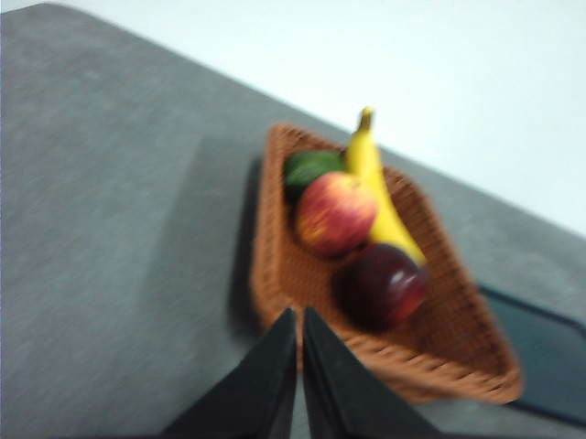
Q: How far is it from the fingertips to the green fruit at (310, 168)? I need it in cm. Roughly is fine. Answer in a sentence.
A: The green fruit at (310, 168) sits 29 centimetres from the gripper's fingertips.
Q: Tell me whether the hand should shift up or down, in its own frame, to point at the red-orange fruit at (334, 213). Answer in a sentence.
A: In gripper coordinates, pointing straight at the red-orange fruit at (334, 213) requires the gripper to move down.
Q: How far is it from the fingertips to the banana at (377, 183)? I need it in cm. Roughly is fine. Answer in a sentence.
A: The banana at (377, 183) sits 32 centimetres from the gripper's fingertips.
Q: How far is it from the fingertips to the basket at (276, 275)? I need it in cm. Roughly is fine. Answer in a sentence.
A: The basket at (276, 275) sits 12 centimetres from the gripper's fingertips.
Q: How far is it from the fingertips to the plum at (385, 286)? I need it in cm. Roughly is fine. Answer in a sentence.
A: The plum at (385, 286) sits 19 centimetres from the gripper's fingertips.
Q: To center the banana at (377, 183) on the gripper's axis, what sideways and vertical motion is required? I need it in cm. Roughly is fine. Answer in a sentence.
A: To line the gripper up with the banana at (377, 183) in its own frame, it should move 8 centimetres right and 4 centimetres down.
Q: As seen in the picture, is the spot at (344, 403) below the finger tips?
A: Yes.
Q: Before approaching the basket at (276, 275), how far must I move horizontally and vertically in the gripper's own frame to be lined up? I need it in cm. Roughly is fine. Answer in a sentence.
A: Aligning the claw with the basket at (276, 275) in gripper coordinates takes 1 centimetre left and 4 centimetres down.
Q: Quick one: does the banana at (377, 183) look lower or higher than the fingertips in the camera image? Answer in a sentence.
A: In the camera image, the banana at (377, 183) appears higher than the fingertips.
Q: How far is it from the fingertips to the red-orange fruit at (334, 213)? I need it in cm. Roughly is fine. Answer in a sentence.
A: The red-orange fruit at (334, 213) sits 22 centimetres from the gripper's fingertips.
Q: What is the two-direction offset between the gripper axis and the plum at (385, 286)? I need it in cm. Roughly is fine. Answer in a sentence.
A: In the gripper frame, pointing the fingers straight at the plum at (385, 286) calls for a shift of 6 centimetres right and 8 centimetres down.
